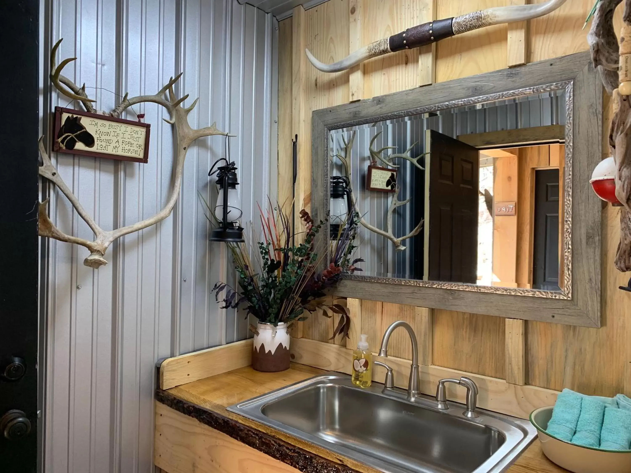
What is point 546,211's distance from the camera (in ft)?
4.16

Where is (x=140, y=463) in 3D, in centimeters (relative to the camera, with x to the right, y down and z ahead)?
(-60, 77, 150)

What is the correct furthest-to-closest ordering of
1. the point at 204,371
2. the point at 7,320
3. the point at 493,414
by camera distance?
the point at 204,371, the point at 493,414, the point at 7,320

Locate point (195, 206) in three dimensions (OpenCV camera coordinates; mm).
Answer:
(-447, -113, 1644)

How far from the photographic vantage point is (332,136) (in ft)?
5.79

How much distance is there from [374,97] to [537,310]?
3.04ft

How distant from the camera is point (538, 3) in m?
1.31

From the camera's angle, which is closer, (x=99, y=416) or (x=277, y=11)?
(x=99, y=416)

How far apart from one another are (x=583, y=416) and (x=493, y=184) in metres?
0.67

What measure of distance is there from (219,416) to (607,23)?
1.36 meters

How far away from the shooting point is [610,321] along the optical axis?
1.19 meters

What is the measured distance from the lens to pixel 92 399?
1.38 m

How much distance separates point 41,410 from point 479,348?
133 centimetres

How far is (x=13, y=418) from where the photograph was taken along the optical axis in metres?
0.81

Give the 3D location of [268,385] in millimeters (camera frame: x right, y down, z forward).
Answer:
(-169, 534, 1578)

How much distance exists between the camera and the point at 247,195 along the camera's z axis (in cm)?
183

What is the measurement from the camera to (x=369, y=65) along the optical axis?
1676mm

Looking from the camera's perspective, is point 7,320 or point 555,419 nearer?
point 7,320

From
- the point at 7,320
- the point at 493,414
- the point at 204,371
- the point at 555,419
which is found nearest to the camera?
the point at 7,320

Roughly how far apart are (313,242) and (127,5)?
3.47ft

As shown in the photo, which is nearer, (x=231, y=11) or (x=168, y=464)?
(x=168, y=464)

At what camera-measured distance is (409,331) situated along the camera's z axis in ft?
4.73

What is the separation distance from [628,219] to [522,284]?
0.51 m
